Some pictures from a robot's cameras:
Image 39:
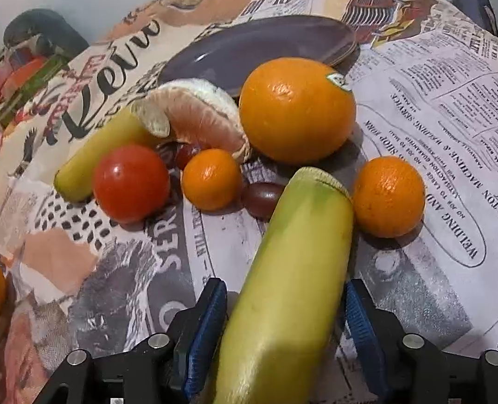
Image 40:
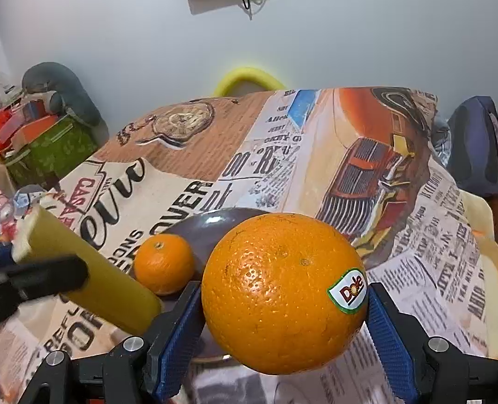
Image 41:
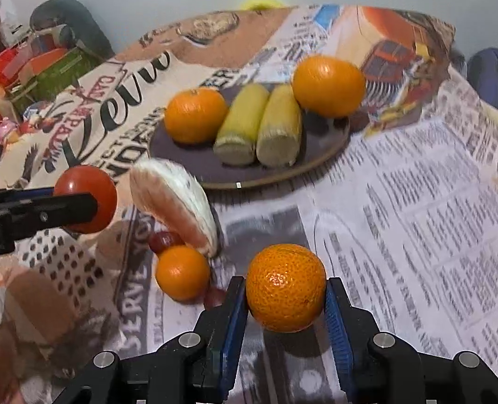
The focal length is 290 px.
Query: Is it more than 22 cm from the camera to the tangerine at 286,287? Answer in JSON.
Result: {"answer": false}
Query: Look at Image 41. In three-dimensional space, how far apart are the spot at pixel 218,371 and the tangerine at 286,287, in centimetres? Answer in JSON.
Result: {"answer_cm": 4.3}
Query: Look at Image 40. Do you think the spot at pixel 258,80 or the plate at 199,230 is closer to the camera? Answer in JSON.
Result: {"answer": "plate at 199,230"}
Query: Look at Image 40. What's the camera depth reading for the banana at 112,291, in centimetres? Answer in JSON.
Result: {"answer_cm": 15.1}
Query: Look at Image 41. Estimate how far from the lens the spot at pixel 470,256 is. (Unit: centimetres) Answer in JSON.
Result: {"answer_cm": 14.6}
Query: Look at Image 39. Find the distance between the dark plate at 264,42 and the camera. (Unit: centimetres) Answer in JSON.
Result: {"answer_cm": 27.2}
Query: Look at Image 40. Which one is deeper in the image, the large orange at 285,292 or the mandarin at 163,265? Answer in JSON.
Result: {"answer": "mandarin"}
